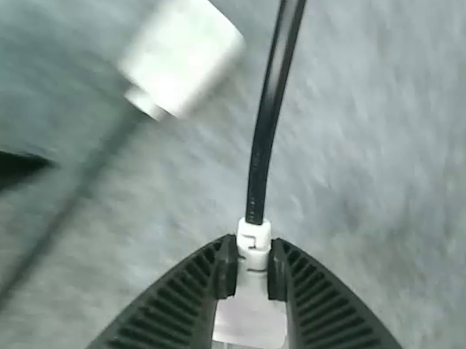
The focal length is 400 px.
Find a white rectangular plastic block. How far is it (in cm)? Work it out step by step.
Pixel: (189, 43)
Endpoints: (134, 103), (217, 9)
Apparent span = √((217 - 134)² + (103 - 9)²) = 125 px
True span ≈ 6.4 cm
Distance from the camera = focal length · true span / apparent span = 400 · 6.4 / 125 = 20.5 cm
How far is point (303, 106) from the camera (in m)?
0.219
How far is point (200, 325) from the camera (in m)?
0.093
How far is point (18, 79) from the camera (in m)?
0.205
